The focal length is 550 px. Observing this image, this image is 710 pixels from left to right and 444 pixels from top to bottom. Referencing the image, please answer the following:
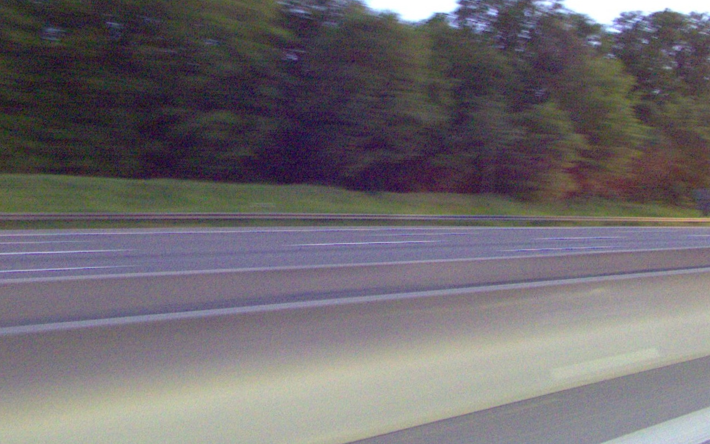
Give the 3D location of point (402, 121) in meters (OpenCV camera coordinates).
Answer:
(3.71, -7.62, 42.84)

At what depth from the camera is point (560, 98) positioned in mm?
54526

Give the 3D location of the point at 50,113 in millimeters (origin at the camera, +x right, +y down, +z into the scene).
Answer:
(-20389, -6954, 35458)

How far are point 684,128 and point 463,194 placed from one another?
30922 mm

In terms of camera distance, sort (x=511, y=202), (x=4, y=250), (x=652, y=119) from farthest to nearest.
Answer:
(x=652, y=119), (x=511, y=202), (x=4, y=250)

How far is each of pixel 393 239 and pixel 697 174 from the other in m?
52.3

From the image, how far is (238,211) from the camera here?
31.5 metres

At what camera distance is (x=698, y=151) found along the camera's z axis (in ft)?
198

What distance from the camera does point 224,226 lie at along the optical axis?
93.4 feet

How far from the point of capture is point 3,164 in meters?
32.5

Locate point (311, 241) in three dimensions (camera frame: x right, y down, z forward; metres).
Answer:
(-1.62, 0.69, 20.29)

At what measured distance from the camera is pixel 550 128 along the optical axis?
49.1 meters

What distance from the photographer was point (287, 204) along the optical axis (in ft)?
114

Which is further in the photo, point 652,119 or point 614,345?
point 652,119

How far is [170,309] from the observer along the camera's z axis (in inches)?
170

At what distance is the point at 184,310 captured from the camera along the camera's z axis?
14.2ft

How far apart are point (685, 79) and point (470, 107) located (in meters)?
41.2

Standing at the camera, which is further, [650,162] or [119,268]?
[650,162]

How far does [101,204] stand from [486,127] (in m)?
30.4

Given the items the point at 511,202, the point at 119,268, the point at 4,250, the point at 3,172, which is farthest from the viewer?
the point at 511,202

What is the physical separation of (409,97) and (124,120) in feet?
67.4

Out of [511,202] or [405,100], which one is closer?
[405,100]

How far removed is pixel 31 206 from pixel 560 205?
42.3 m
